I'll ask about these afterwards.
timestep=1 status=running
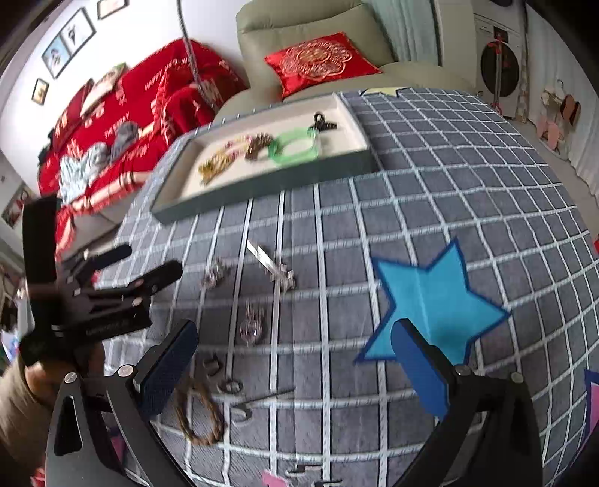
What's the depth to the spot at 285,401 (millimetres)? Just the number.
143
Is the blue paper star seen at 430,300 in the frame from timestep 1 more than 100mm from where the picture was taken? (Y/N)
Y
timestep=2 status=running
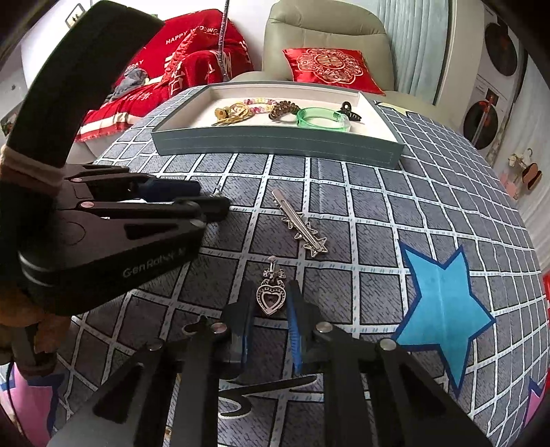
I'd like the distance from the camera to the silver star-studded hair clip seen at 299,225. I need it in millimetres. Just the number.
151
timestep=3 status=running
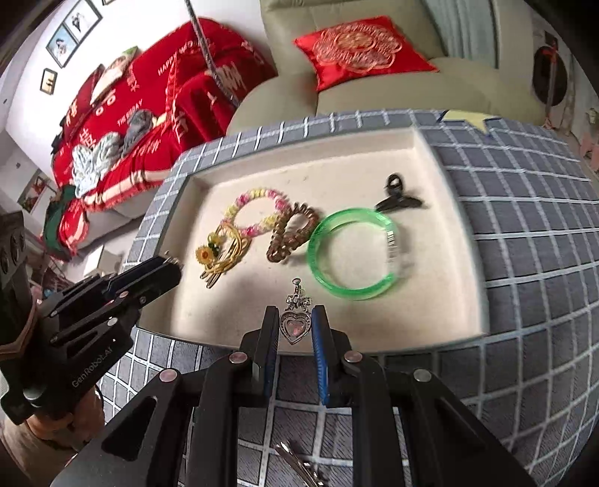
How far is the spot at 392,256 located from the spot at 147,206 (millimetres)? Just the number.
1343
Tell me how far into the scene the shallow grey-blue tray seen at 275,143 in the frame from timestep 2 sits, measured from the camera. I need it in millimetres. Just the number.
205
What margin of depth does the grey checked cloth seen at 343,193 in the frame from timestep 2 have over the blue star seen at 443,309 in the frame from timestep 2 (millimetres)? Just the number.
68
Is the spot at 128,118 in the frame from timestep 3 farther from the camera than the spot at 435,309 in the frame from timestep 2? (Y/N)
Y
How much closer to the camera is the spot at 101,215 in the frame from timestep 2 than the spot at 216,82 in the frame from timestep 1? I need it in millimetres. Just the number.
890
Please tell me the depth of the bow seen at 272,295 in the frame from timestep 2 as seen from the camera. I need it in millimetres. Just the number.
126
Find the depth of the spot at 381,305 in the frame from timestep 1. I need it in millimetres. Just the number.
162
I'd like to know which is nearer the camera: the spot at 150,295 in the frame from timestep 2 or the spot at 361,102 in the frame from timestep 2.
spot at 150,295 in the frame from timestep 2
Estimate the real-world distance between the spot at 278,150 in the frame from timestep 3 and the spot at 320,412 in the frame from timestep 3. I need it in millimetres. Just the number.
257
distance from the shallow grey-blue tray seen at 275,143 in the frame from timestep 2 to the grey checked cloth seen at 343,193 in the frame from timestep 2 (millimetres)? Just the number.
87
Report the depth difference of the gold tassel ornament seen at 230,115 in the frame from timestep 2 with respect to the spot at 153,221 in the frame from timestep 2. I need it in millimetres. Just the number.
186
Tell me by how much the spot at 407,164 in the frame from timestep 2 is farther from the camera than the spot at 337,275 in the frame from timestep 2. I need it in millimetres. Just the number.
81
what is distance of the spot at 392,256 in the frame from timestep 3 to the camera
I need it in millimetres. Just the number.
168
